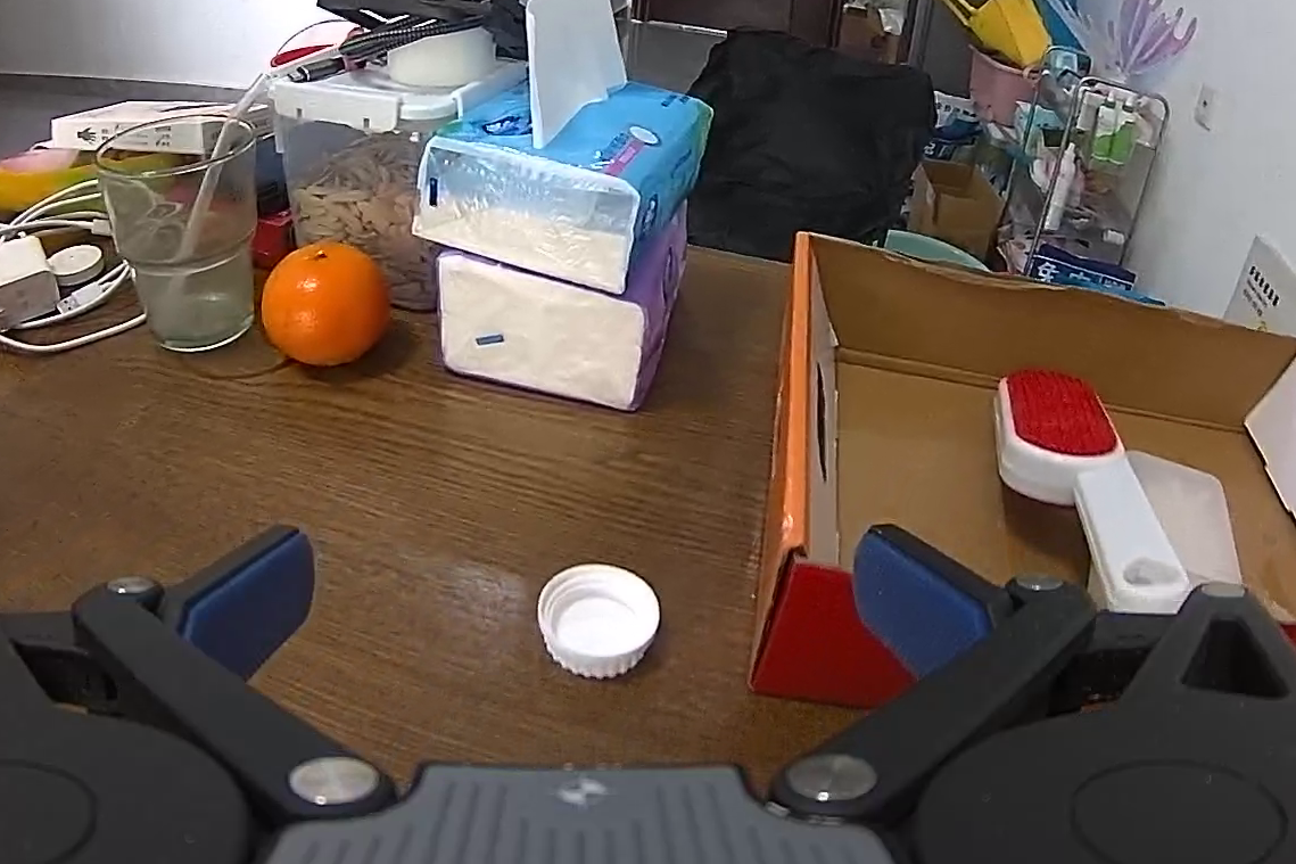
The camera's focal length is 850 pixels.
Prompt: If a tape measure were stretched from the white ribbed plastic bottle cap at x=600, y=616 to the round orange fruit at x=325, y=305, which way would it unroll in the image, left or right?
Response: left

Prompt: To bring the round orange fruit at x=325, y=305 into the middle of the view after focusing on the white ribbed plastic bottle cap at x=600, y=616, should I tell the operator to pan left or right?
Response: left

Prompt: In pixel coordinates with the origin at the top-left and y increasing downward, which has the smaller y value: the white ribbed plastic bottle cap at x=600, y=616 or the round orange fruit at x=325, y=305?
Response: the round orange fruit

